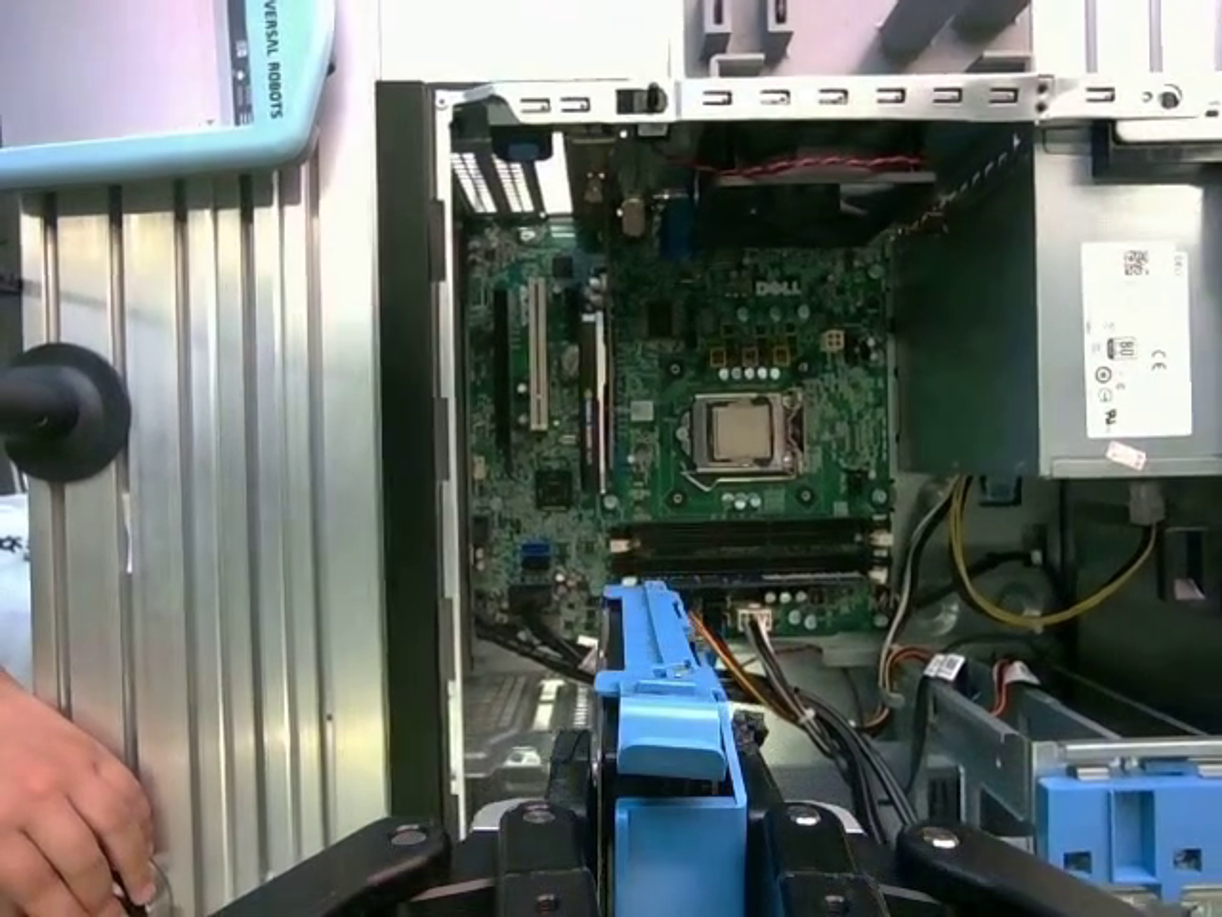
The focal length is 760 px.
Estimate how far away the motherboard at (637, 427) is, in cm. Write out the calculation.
Physical span ≈ 24.4 cm
Edges: (469, 426), (889, 429)
Span in pixels = √((889 - 469)² + (429 - 426)²) = 420 px
Distance from the camera = focal length · physical span / span in pixels = 760 · 24.4 / 420 = 44.2 cm
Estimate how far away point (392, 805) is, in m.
0.282
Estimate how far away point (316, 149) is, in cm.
45.1
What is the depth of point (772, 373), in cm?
43.1
